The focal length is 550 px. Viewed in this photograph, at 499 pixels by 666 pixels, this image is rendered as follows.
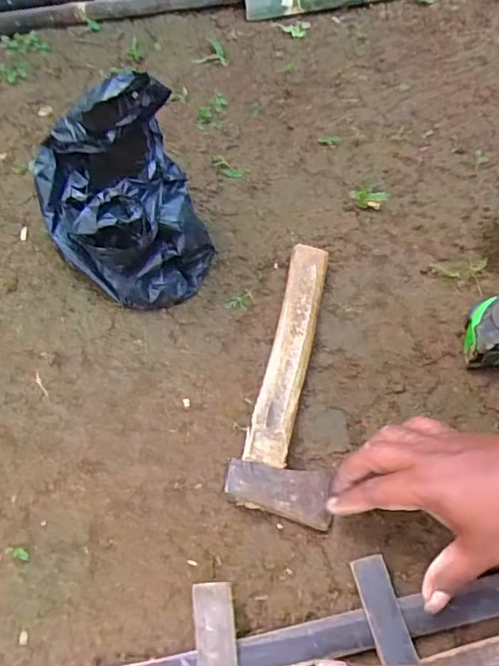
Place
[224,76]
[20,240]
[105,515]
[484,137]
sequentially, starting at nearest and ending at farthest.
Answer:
1. [105,515]
2. [20,240]
3. [484,137]
4. [224,76]

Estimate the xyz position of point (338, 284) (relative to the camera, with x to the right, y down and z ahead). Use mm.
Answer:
(93, -51, 580)

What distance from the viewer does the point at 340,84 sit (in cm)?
77.7

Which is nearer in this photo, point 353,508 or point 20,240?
point 353,508

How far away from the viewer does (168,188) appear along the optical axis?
1.793 feet

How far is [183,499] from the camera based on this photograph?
46.0 centimetres

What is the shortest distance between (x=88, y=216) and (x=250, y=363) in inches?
7.99

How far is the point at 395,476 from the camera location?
0.40 m

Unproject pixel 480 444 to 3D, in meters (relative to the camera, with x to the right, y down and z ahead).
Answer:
(0.162, 0.078, 0.392)

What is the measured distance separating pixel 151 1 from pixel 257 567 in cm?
85.0

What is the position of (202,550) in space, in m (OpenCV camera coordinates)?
(-0.037, 0.172, 0.439)

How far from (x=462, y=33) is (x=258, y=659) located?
33.76 inches

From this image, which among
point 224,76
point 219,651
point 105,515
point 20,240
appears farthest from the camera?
point 224,76

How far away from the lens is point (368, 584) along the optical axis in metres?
0.41

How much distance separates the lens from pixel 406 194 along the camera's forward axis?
0.65m

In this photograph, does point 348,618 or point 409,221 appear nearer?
point 348,618

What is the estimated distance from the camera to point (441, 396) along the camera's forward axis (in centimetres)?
50.7

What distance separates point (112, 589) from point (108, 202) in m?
0.33

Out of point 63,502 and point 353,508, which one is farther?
point 63,502

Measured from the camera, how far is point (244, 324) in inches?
21.91

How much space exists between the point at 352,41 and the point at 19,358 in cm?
66.4

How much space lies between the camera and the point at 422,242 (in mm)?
610

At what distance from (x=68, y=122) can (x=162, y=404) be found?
11.11 inches
